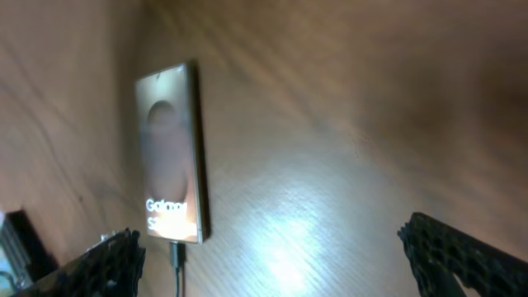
**Give an estimate of the overall length of the brownish-grey smartphone seen at <166, 90>.**
6.3 in

**Where along the depth axis is the brownish-grey smartphone seen at <166, 90>, counting from the camera?**
9.8 in

